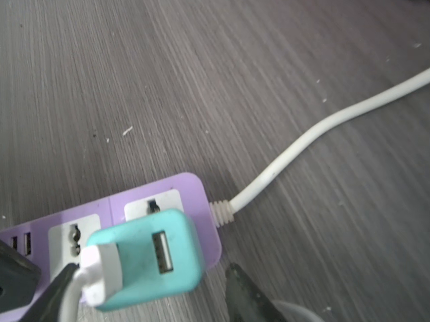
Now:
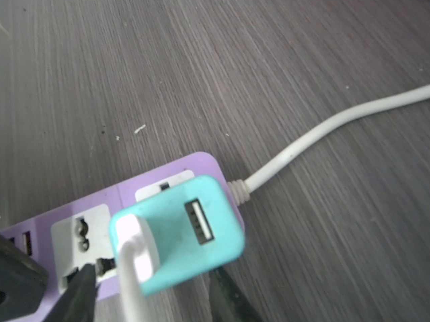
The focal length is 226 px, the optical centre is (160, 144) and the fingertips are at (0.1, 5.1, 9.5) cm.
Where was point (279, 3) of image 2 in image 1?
[255, 4]
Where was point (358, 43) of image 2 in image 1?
[329, 38]
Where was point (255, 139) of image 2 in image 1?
[232, 133]
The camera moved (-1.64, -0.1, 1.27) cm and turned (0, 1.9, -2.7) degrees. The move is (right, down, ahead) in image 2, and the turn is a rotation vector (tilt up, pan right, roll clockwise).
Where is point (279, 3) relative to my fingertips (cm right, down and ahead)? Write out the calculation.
Same point in image 1: (255, 4)
Lens distortion: small
With the camera's turn undone = (255, 4) rotated by (0, -1.9, 2.7) degrees = (253, 10)
Disparity in x = 253 - 279 = -26 px
Pixels from centre = 253 - 160 = 93 px
Depth = (focal length * move right - pixels from centre * move ahead) / disparity = (226 * (-1.64) - 93 * 1.27) / (-26) = (-370.64 - 118.11) / (-26) = -488.75 / (-26) = 18.8 cm
Right of the camera ≈ 10.0 cm
Down from the camera ≈ -11.0 cm
From the fingertips = (right, down, depth) - fingertips = (10.0, -11.0, 18.8) - (0.1, 5.1, 9.5) = (9.9, -16.1, 9.3) cm
Would closing now pinch that exact spot? no
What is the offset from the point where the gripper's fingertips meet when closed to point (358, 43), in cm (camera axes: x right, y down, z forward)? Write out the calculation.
Same point in image 1: (329, 38)
Lens distortion: small
With the camera's turn undone = (329, 38) rotated by (0, -1.9, 2.7) degrees = (322, 48)
Disparity in x = 322 - 358 = -36 px
Pixels from centre = 322 - 160 = 162 px
Depth = (focal length * move right - pixels from centre * move ahead) / disparity = (226 * (-1.64) - 162 * 1.27) / (-36) = (-370.64 - 205.74) / (-36) = -576.38 / (-36) = 16.0 cm
Right of the camera ≈ 14.1 cm
Down from the camera ≈ -6.7 cm
From the fingertips = (right, down, depth) - fingertips = (14.1, -6.7, 16.0) - (0.1, 5.1, 9.5) = (14.0, -11.8, 6.5) cm
Would closing now pinch that exact spot? no
